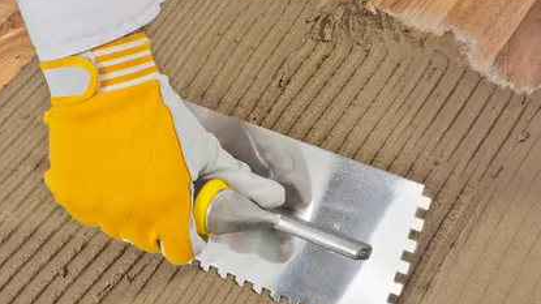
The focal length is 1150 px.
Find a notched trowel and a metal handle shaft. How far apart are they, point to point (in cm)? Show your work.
Notched trowel: pixel (310, 226), depth ≈ 89.8 cm
Metal handle shaft: pixel (253, 215), depth ≈ 88.3 cm
Gap across the image ≈ 4.4 cm
Depth gap = 89.8 − 88.3 = 1.5 cm
Distance = √(gap across the image² + depth gap²) = √(4.4² + 1.5²) = 4.6 cm
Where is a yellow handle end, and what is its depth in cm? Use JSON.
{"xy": [206, 202], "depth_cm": 85.0}
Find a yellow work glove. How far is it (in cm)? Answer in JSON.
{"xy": [133, 150], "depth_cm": 78.0}
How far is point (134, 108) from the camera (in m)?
0.782
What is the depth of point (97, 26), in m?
0.761
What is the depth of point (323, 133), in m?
1.012
